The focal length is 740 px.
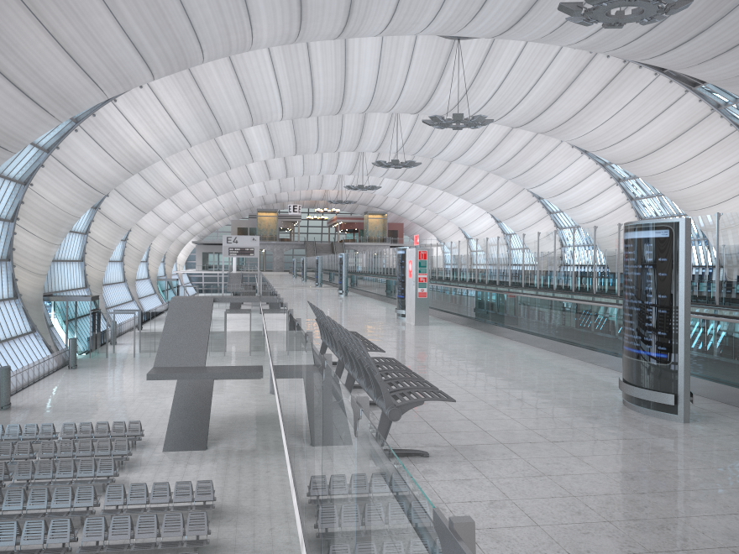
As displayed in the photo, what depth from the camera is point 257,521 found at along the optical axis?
18660mm

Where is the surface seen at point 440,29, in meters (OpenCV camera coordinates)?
(3.19, -11.11, 33.14)

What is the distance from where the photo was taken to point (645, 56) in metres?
35.0

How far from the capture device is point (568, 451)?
573cm

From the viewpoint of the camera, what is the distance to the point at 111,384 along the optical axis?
39244mm

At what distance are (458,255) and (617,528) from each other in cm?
1996

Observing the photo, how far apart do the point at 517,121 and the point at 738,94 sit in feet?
52.2

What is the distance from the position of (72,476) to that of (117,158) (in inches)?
1074

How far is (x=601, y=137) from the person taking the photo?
5031 centimetres

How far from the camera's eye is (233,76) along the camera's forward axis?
138ft

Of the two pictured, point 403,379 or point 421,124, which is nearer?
point 403,379

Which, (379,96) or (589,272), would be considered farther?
(379,96)

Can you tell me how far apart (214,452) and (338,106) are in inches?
1120

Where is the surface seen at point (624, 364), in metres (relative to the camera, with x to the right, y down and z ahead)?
(2.62, 0.90, 7.59)

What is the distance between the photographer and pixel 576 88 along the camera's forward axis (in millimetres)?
45731

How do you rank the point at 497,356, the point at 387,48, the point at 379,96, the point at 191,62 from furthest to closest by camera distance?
1. the point at 379,96
2. the point at 387,48
3. the point at 191,62
4. the point at 497,356

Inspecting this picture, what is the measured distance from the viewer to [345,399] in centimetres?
226

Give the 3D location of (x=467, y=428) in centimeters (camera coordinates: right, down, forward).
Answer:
(86, 132, 652)

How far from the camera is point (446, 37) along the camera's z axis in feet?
136

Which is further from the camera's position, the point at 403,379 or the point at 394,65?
the point at 394,65

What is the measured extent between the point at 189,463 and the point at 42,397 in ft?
49.4

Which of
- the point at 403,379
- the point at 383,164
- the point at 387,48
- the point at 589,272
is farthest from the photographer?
the point at 383,164

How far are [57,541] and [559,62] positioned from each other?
3777 cm
